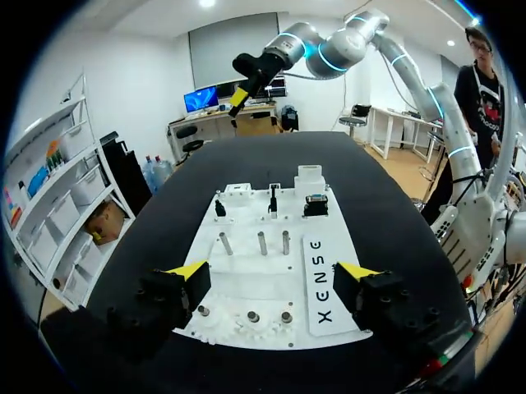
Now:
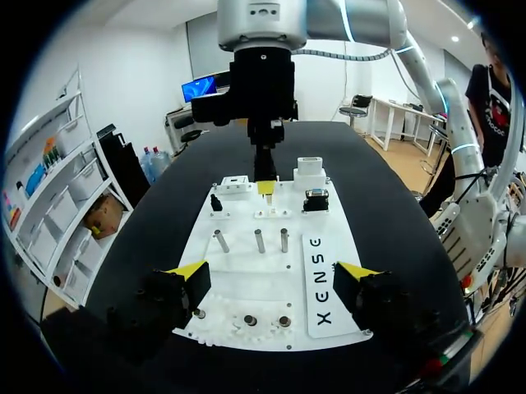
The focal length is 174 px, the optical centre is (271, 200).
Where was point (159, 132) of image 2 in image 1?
[161, 141]
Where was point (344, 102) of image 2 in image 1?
[344, 112]
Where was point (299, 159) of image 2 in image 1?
[299, 167]
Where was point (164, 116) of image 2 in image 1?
[166, 125]
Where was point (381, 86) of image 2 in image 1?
[380, 95]
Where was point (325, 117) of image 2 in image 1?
[325, 127]
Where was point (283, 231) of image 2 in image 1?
[284, 233]
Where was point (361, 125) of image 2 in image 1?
[360, 134]
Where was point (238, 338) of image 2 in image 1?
[241, 336]
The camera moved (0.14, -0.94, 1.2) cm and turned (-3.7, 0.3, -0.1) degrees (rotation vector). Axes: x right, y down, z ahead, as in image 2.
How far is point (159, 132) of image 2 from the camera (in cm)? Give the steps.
Same point in image 1: (161, 141)
Lens distortion: too large to triangulate
Depth by eye ≈ 206.8 cm
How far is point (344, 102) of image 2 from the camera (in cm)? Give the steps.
Same point in image 1: (344, 112)
Lens distortion: too large to triangulate
Depth by eye ≈ 250.3 cm
